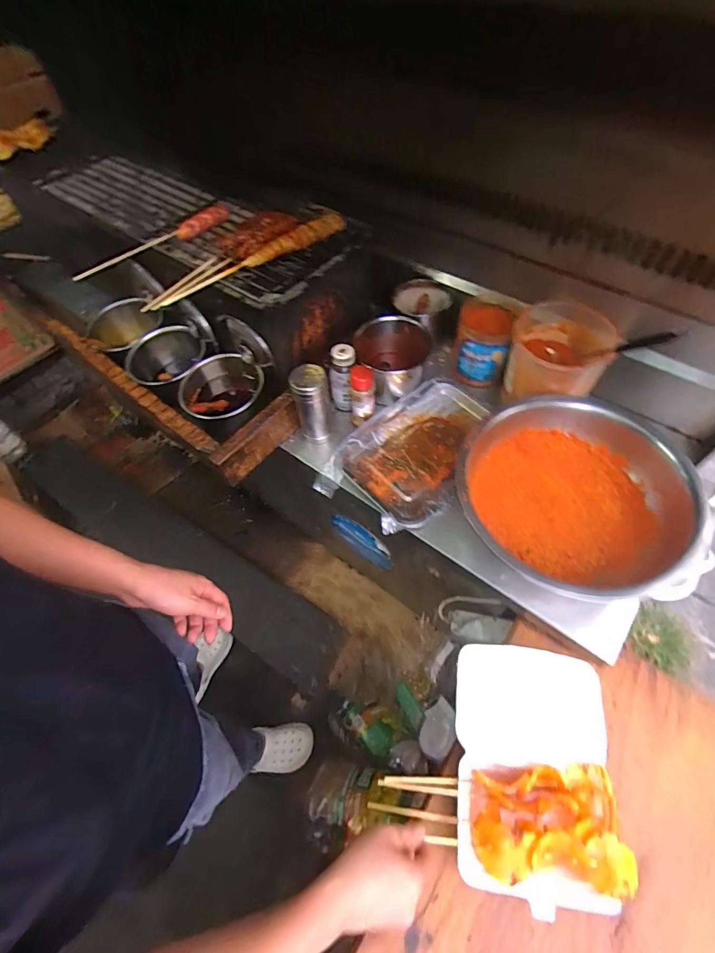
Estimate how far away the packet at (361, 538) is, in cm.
107.6
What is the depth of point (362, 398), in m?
0.769
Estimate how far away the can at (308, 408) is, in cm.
77.3
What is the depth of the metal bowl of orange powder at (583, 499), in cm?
67.1
